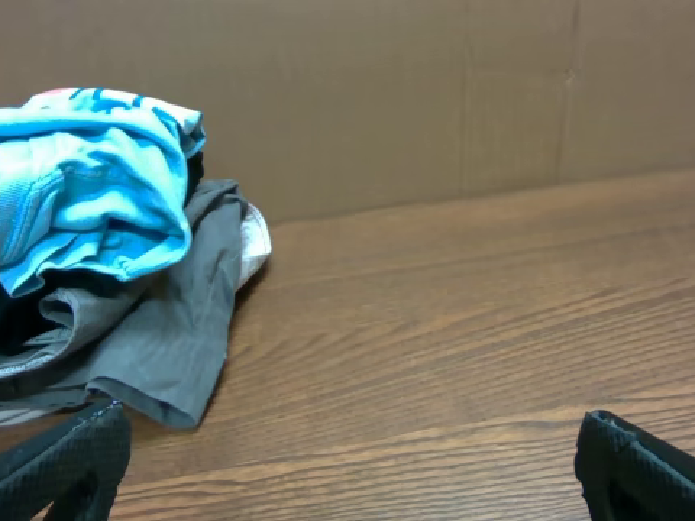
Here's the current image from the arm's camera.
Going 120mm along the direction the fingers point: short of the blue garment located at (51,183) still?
yes
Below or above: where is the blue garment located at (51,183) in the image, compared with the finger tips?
In the image, the blue garment located at (51,183) is above the finger tips.
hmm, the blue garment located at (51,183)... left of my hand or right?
Looks like left.
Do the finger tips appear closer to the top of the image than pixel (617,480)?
Yes.
